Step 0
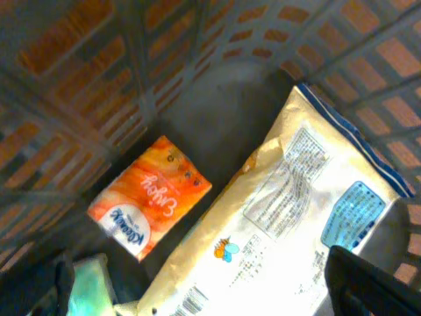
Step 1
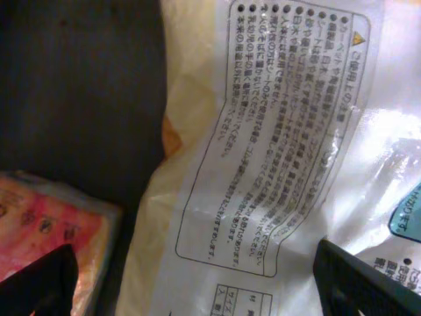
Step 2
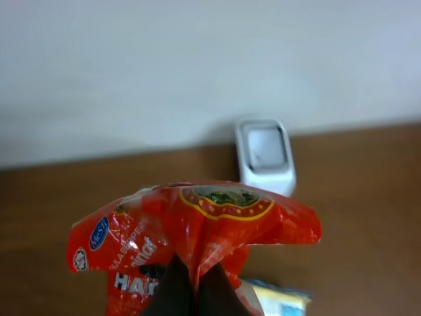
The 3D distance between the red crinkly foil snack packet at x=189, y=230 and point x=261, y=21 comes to 36 centimeters.
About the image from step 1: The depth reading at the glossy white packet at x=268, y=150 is 9 centimeters.
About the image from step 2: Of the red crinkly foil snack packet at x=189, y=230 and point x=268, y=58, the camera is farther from point x=268, y=58.
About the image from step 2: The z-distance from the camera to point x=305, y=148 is 60 centimeters.
